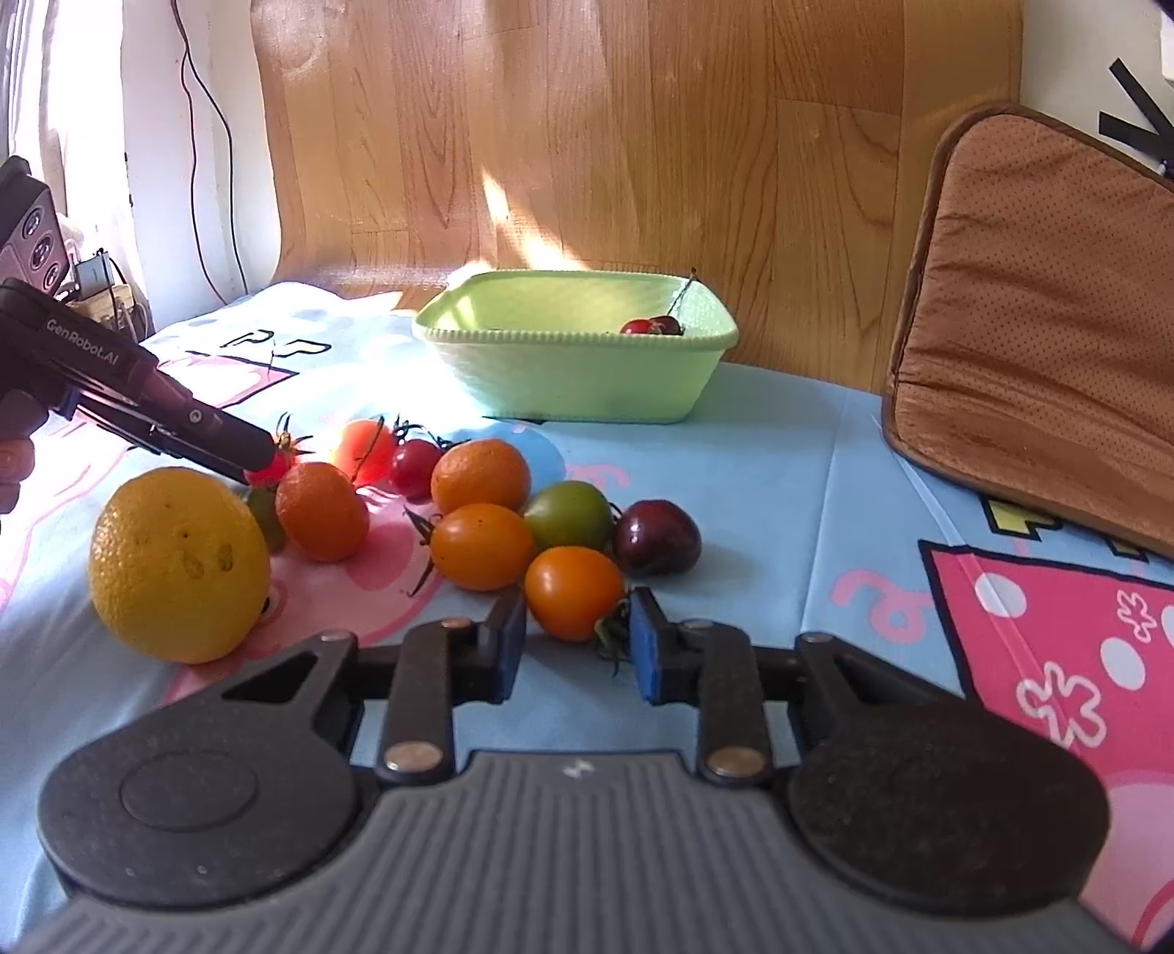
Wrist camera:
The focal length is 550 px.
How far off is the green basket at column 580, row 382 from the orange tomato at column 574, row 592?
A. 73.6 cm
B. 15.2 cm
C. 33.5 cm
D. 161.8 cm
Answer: B. 15.2 cm
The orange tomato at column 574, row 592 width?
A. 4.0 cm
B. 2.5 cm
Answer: B. 2.5 cm
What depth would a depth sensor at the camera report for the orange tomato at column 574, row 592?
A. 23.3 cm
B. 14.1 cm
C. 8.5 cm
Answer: B. 14.1 cm
